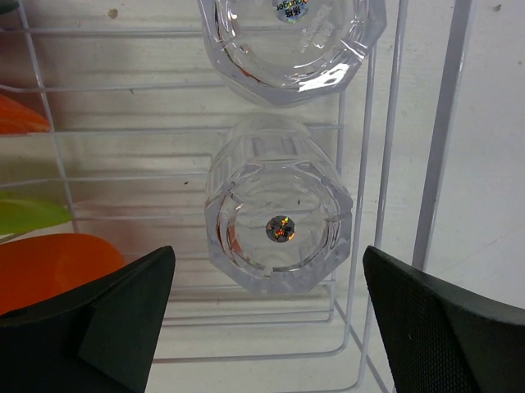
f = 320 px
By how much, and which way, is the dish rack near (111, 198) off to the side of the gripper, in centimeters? 12.1 left
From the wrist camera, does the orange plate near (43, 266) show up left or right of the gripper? left
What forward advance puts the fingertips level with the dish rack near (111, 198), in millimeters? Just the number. 80
